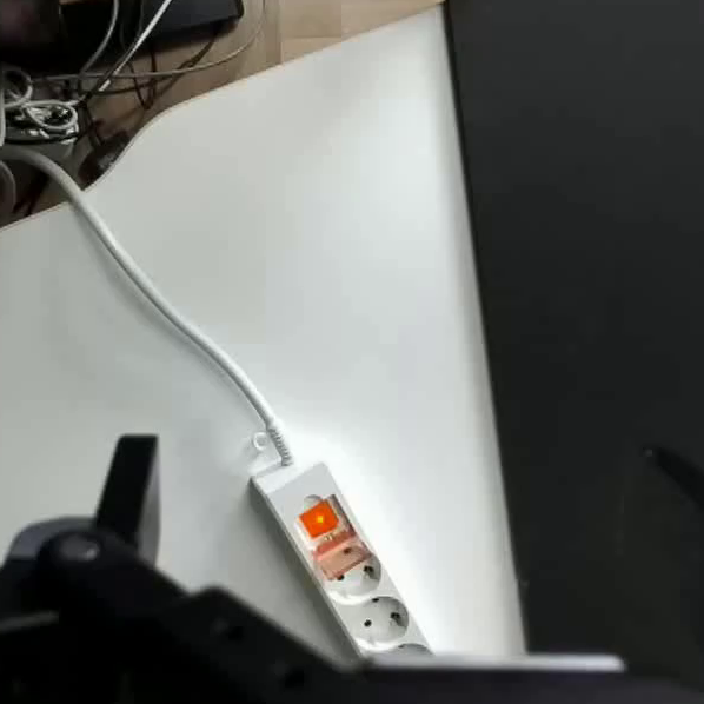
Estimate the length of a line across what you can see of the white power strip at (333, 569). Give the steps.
True size ≈ 4.8 cm
Edge pixels: (312, 582), (372, 545)
Size in the image = √((372 - 312)² + (582 - 545)²) = 70 px
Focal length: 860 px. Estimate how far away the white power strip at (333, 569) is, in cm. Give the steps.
Depth = focal length · true size / size in the image = 860 · 4.8 / 70 = 59.0 cm
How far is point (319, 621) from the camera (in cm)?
62.7
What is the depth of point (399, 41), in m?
0.564
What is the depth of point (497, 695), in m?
0.092
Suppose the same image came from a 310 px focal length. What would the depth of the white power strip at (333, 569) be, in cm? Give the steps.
Depth = focal length · true size / size in the image = 310 · 4.8 / 70 = 21.3 cm
